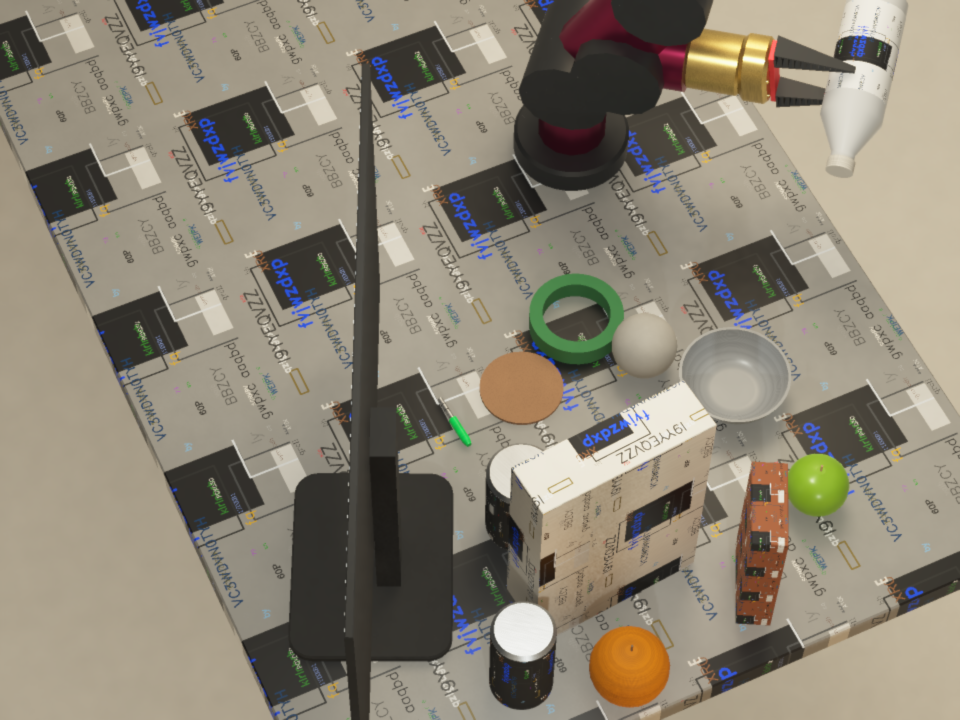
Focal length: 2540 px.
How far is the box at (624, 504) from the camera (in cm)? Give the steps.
Physical size ≈ 23.1 cm
Opposite edges: (508, 564), (709, 462)
Size in pixels = √((709 − 508)² + (564 − 462)²) = 225 px
Depth = focal length × physical size / size in pixels = 2540 × 23.1 / 225 = 260.8 cm
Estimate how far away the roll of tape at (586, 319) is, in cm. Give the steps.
Physical size ≈ 10.4 cm
Opposite edges: (529, 319), (623, 319)
Size in pixels = 623 − 529 = 94 px
Depth = focal length × physical size / size in pixels = 2540 × 10.4 / 94 = 281.0 cm
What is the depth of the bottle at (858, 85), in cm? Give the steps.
Physical size ≈ 6.6 cm
Opposite edges: (828, 79), (889, 92)
Size in pixels = √((889 − 828)² + (92 − 79)²) = 62 px
Depth = focal length × physical size / size in pixels = 2540 × 6.6 / 62 = 270.4 cm
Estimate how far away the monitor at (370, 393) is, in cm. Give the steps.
Physical size ≈ 59.9 cm
Opposite edges: (370, 74), (370, 681)
Size in pixels = 681 − 74 = 607 px
Depth = focal length × physical size / size in pixels = 2540 × 59.9 / 607 = 250.7 cm
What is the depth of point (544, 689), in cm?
256.9
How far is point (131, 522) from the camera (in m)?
3.432
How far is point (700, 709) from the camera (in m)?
3.291
